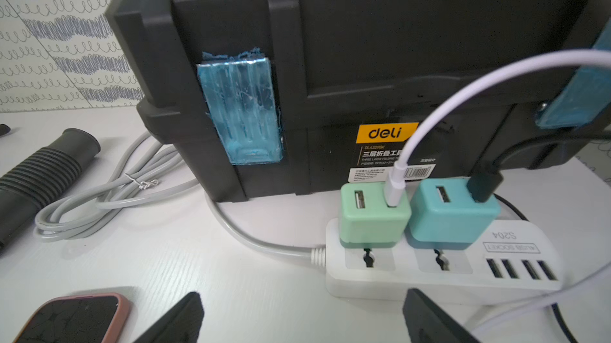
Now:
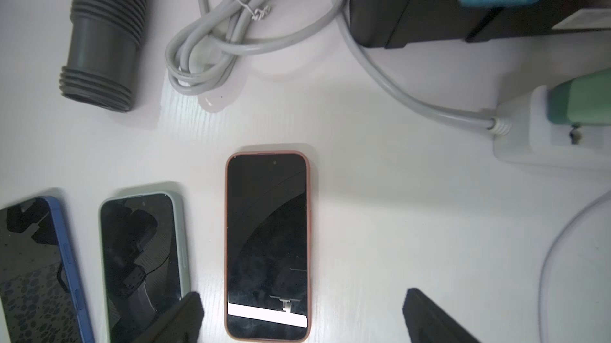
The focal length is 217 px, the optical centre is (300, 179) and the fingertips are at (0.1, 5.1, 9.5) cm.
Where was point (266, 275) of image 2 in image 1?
out of view
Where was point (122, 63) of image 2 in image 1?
[7, 220]
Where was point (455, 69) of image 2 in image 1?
[289, 215]
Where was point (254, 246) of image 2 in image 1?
out of view
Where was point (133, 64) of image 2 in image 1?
[21, 223]
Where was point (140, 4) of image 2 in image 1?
[61, 183]
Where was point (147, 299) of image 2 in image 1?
out of view
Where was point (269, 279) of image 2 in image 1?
out of view
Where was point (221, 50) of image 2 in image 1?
[96, 206]
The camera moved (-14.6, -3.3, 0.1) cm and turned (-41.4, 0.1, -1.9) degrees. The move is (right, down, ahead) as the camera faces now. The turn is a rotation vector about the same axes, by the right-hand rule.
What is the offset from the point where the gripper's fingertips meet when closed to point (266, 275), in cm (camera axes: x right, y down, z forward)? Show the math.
In image 1: out of view, so can't triangulate
Depth by eye ≈ 18.7 cm
Right of the camera ≈ -2.9 cm
Down from the camera ≈ 7.7 cm
From the fingertips = (right, down, depth) - fingertips = (-2.9, 7.7, 18.7) - (0.1, 5.1, 9.5) = (-3.0, 2.6, 9.2) cm
Between the fingers? no
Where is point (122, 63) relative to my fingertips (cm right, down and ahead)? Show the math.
In image 1: (7, 220)
Lens distortion: small
Corrected for the turn = (7, 220) rotated by (41.4, -0.1, 1.9) degrees = (-41, 37)
Shift in x = -41 - 122 = -163 px
Pixels from centre = -41 - 300 = -341 px
Depth = (focal length · move right - pixels from centre · move ahead) / shift = (217 · (-14.6) - (-341) · 0.1) / (-163) = (-3168.2 - (-34.1)) / (-163) = -3134.1 / (-163) = 19.2 cm
Right of the camera ≈ -15.9 cm
Down from the camera ≈ -9.6 cm
From the fingertips = (right, down, depth) - fingertips = (-15.9, -9.6, 19.2) - (0.1, 5.1, 9.5) = (-16.0, -14.7, 9.7) cm
Between the fingers? no
